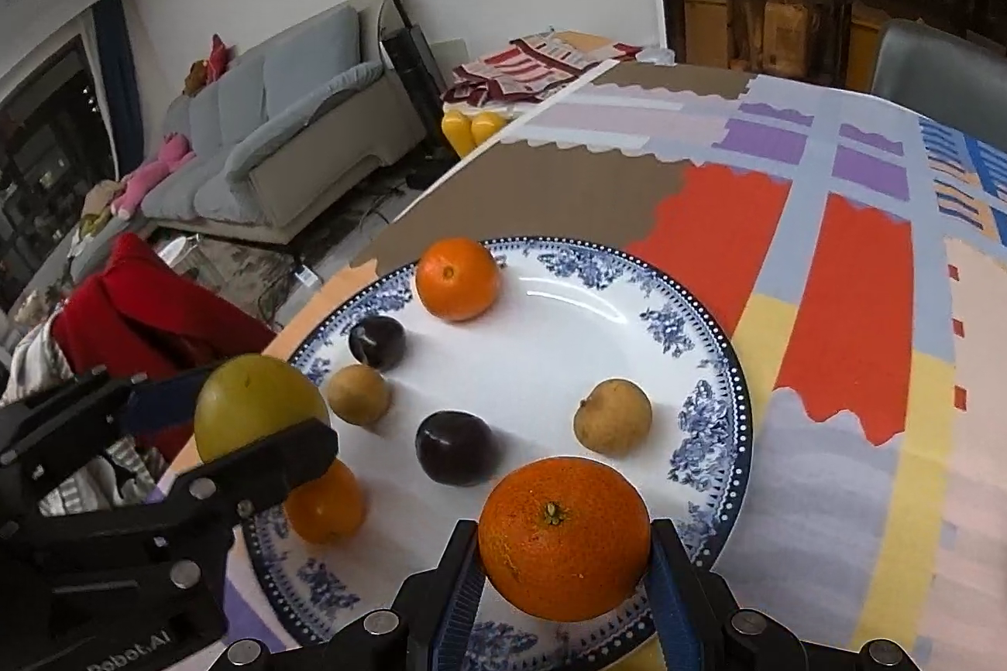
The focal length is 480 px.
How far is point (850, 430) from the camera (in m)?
0.167
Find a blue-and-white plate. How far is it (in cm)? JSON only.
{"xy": [584, 313], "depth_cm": 21.6}
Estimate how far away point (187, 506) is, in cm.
8.1
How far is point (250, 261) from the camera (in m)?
1.800
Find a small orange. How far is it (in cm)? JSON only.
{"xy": [455, 275], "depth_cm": 20.5}
